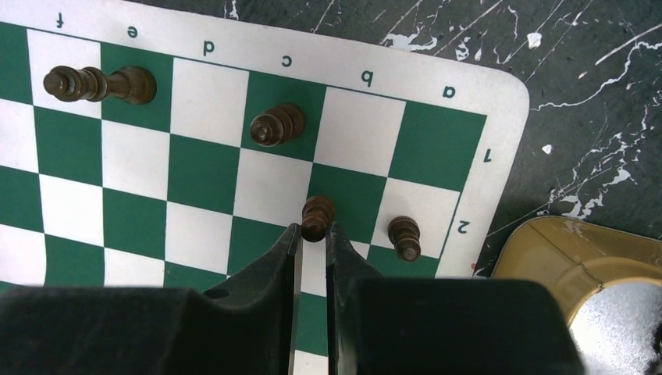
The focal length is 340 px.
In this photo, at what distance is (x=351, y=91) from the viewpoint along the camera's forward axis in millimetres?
155

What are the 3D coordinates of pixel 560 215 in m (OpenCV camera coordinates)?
(0.112, 0.012, 0.164)

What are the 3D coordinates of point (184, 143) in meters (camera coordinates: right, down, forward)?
(-0.074, -0.024, 0.170)

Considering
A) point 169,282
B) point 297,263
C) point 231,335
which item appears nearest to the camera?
point 231,335

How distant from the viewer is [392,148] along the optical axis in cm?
16.1

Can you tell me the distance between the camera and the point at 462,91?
0.150m

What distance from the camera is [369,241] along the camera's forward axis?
0.176m

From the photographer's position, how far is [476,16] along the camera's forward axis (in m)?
0.143

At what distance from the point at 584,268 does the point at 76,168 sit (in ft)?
0.785

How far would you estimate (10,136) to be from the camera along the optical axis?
0.586 ft

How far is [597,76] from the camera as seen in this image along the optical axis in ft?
0.474

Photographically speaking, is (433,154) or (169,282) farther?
(169,282)

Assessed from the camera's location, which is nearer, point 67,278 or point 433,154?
point 433,154

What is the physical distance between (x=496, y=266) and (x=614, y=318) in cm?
6.8

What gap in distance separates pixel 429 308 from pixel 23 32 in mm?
223

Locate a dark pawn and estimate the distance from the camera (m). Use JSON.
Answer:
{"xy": [318, 213], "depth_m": 0.146}

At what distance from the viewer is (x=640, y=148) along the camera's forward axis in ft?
0.496
